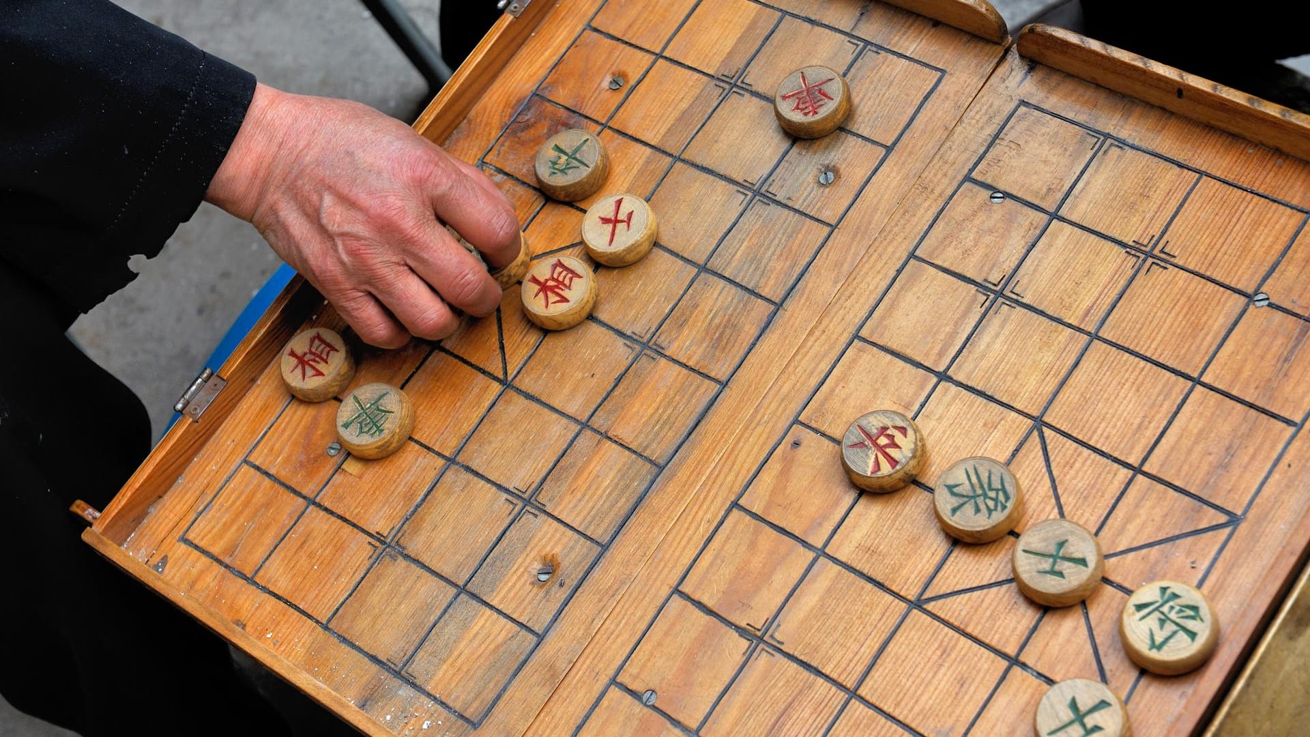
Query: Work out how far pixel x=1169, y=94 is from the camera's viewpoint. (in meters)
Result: Around 0.870 meters
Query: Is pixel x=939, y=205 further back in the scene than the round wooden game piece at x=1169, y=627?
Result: Yes
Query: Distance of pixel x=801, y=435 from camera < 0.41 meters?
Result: No
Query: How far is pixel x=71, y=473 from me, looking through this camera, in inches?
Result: Around 39.7 inches
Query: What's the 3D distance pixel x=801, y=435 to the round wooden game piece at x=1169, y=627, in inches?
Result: Around 7.5 inches
